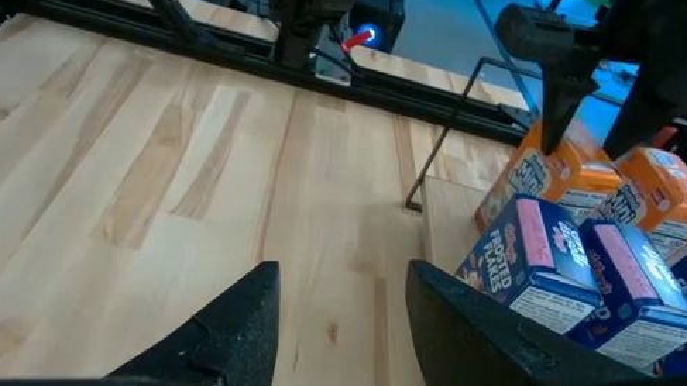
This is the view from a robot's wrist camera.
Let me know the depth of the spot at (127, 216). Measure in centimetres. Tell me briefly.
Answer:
The z-distance from the camera to the spot at (127, 216) is 39.4 centimetres.
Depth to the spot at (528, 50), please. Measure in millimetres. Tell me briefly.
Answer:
From where the picture was taken, the spot at (528, 50) is about 297 millimetres away.
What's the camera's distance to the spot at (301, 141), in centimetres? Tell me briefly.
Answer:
The camera sees the spot at (301, 141) at a depth of 54.9 centimetres.
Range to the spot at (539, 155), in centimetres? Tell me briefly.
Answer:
Seen from the camera, the spot at (539, 155) lies at a depth of 38.0 centimetres.
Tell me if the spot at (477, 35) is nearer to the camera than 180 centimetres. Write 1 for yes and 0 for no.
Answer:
0
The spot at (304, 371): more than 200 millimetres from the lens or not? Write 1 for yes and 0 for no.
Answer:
1
